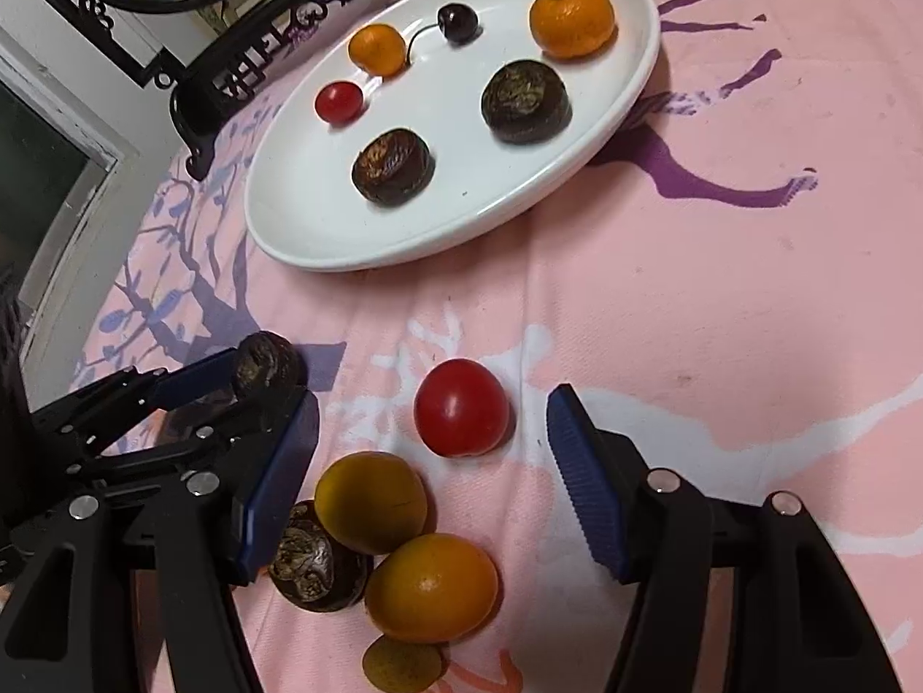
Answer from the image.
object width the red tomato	3 centimetres.
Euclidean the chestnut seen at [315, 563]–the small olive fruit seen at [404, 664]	5 centimetres.
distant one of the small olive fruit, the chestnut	The chestnut.
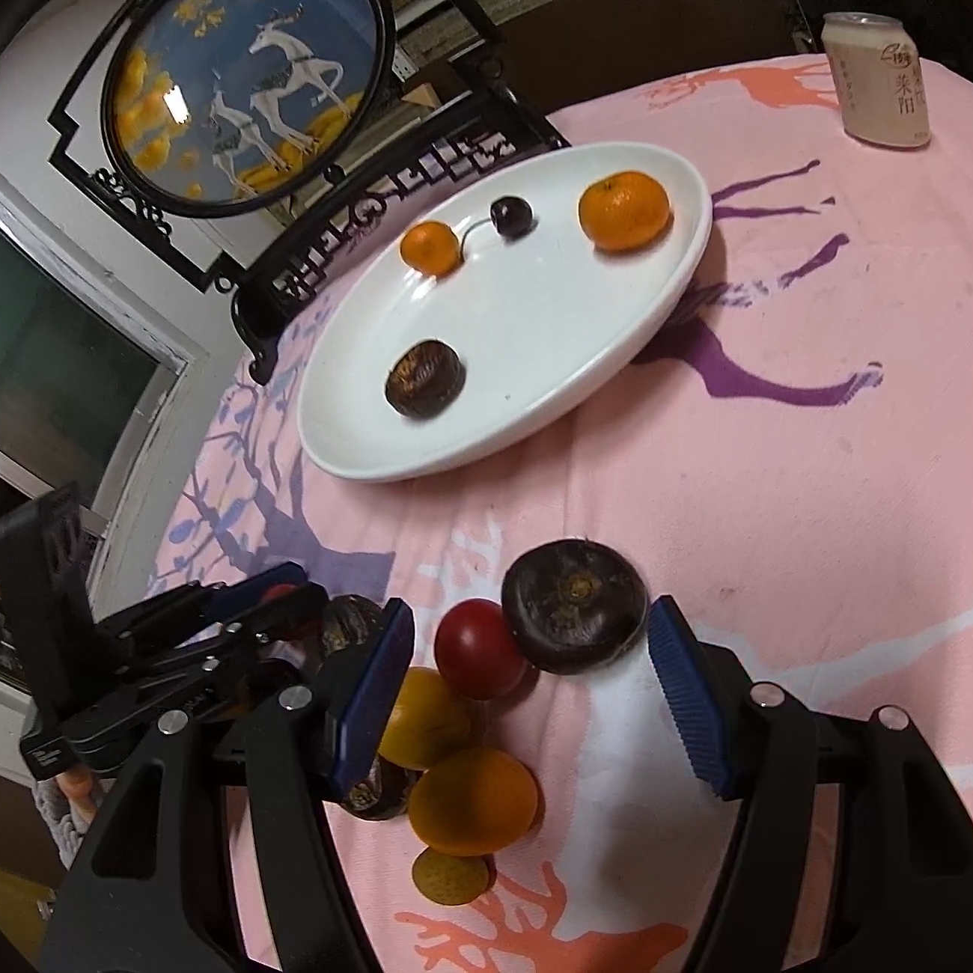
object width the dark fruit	4 centimetres.
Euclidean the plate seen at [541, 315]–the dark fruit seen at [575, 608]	15 centimetres.
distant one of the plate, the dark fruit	The plate.
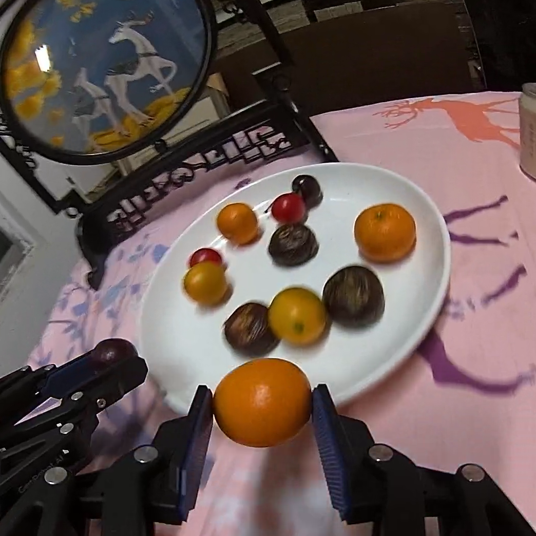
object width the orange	4 centimetres.
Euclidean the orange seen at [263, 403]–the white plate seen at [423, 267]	15 centimetres.
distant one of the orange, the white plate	The white plate.
